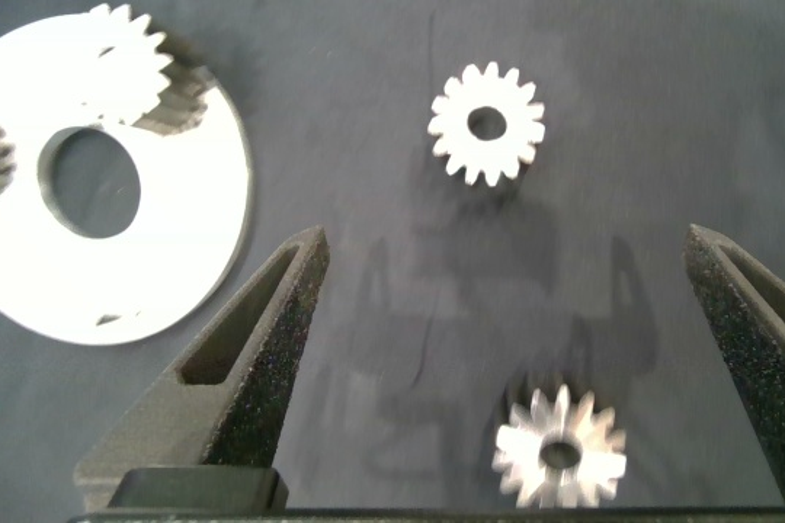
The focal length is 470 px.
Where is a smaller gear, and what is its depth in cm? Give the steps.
Location: (486, 100)
Edge pixels: (436, 115), (542, 134)
Span in the image = sqrt((542 - 436)^2 + (134 - 115)^2) = 108 px
True span: about 3.9 cm
Distance = focal length * true span / span in the image = 470 * 3.9 / 108 = 17.0 cm
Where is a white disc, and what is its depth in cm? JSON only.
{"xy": [95, 291], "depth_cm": 20.6}
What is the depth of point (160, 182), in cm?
19.8
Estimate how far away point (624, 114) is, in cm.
18.9
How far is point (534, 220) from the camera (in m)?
0.196
